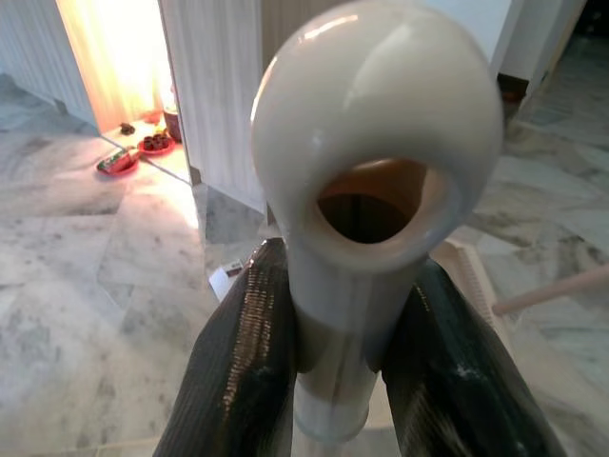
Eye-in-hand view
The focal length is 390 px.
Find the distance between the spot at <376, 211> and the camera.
Close to 6.7 cm.
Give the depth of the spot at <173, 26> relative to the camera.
Close to 110.0 cm.
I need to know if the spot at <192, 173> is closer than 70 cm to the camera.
no
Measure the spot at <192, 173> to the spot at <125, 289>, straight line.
53.1 cm
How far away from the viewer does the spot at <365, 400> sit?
The camera is 9.7 cm from the spot at <365, 400>.
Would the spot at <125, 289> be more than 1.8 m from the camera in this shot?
no
